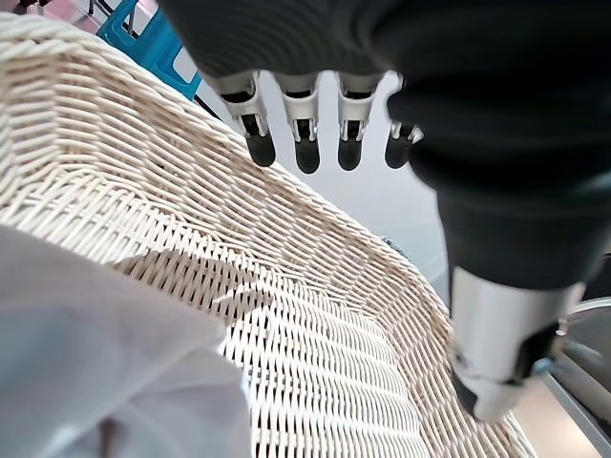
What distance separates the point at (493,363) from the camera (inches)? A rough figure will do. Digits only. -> 3
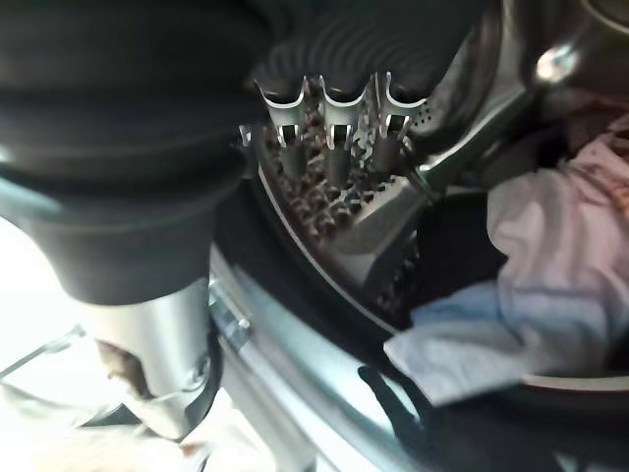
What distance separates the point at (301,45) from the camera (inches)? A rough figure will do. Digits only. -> 3
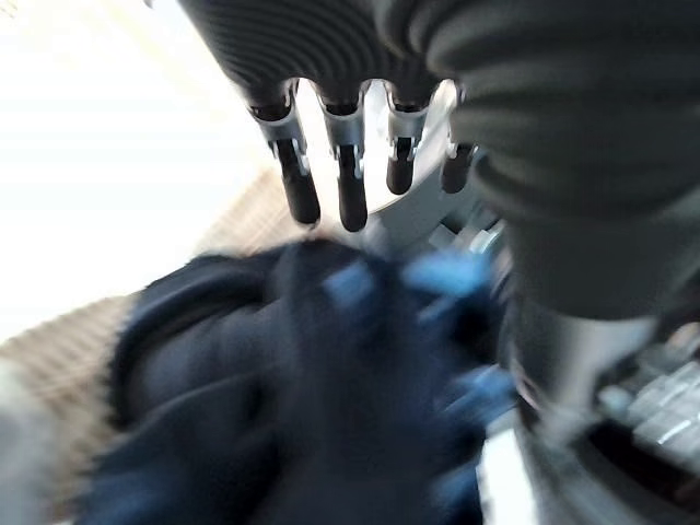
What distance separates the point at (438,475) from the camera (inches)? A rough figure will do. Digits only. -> 5
